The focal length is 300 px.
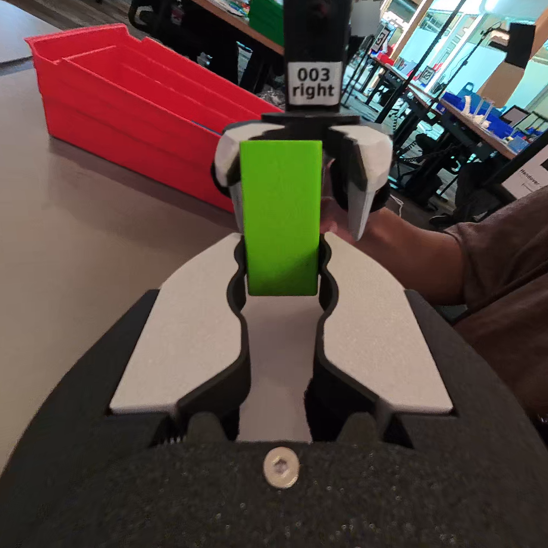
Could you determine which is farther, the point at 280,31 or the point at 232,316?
the point at 280,31

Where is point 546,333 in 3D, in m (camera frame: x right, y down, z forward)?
(0.274, 0.058, 0.292)

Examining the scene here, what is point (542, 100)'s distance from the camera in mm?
3815

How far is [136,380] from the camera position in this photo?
69 mm

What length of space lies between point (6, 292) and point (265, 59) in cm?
172.8

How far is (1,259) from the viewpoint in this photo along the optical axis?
255 mm

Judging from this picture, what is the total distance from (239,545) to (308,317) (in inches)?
12.67

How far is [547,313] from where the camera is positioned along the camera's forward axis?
29.5 centimetres

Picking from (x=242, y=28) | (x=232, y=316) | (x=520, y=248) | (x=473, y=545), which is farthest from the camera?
(x=242, y=28)

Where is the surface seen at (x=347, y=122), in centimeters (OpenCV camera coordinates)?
(5.0, -10.3, 19.4)

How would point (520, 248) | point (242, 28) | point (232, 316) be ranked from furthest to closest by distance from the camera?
point (242, 28) → point (520, 248) → point (232, 316)

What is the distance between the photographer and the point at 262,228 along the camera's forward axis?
0.369ft

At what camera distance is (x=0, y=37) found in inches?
18.28

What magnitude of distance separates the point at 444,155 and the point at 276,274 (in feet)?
10.569

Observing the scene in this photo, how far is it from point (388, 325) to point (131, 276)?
0.273m

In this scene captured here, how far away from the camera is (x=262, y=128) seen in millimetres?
170

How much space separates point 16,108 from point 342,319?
0.502 meters

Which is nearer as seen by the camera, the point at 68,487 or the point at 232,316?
the point at 68,487

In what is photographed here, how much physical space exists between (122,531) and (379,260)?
37.5cm

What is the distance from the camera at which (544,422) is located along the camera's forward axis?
10.48 inches

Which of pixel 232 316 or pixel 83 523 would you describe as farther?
pixel 232 316

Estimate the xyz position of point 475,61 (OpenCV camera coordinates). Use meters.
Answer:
(2.890, -3.051, 3.986)

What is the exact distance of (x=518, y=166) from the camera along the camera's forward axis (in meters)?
0.602
